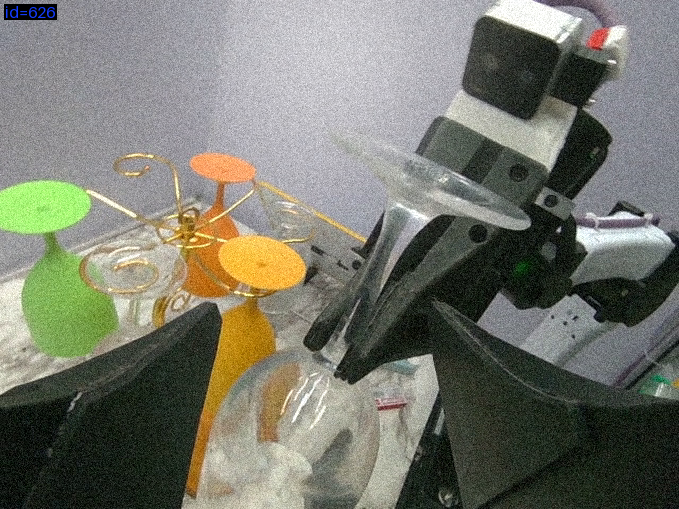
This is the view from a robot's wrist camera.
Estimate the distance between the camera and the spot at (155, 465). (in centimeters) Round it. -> 10
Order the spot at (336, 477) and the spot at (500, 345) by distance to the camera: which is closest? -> spot at (500, 345)
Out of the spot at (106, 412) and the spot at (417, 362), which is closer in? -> spot at (106, 412)
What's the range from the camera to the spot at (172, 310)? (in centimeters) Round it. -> 45
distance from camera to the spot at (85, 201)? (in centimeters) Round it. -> 37
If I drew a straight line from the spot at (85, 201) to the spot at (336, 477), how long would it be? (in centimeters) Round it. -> 34
